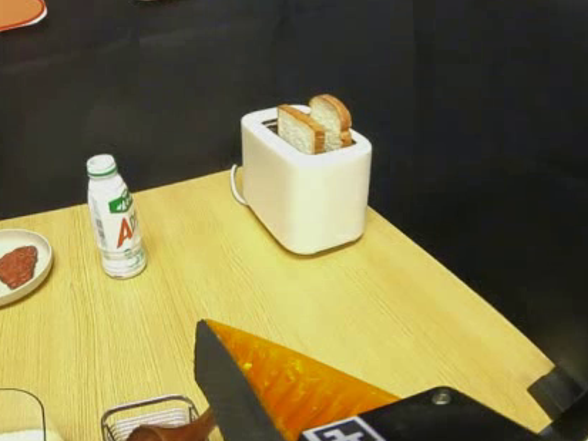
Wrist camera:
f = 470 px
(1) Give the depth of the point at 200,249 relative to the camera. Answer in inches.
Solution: 26.8 inches.
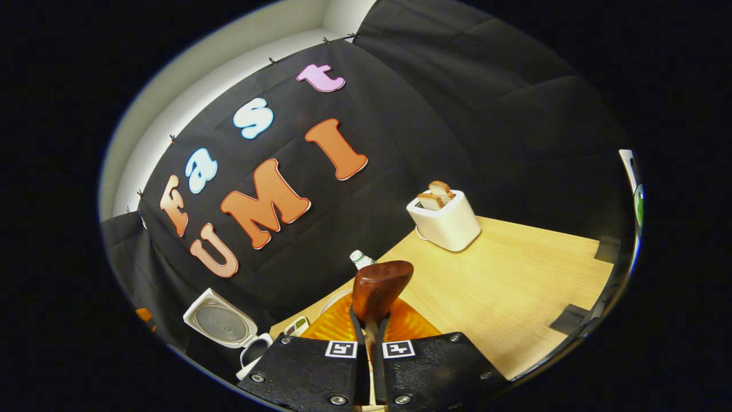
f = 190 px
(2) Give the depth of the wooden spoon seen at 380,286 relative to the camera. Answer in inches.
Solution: 3.5 inches.
